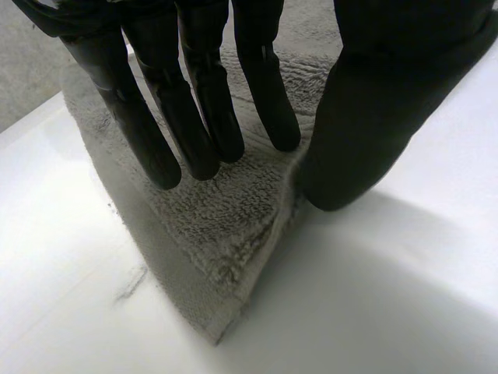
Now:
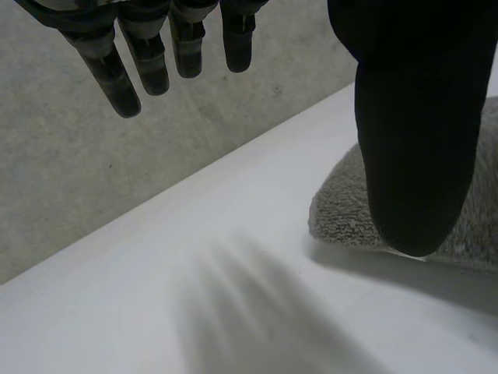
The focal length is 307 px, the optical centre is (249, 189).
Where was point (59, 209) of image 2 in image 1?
out of view
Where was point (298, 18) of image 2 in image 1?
out of view
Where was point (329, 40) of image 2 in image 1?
out of view
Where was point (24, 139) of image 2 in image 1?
out of view
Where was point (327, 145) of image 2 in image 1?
out of view
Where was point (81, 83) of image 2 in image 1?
out of view
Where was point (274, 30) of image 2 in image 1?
out of view
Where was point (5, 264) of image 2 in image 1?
out of view
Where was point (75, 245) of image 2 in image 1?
[16, 124]
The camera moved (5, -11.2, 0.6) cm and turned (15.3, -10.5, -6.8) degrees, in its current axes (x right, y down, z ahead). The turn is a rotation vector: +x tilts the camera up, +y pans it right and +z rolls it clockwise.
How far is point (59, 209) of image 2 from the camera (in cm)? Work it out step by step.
Same point in image 1: out of view, so can't triangulate
Depth ≈ 60.1 cm
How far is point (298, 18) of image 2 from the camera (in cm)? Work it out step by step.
Same point in image 1: out of view, so can't triangulate
Depth ≈ 72.8 cm
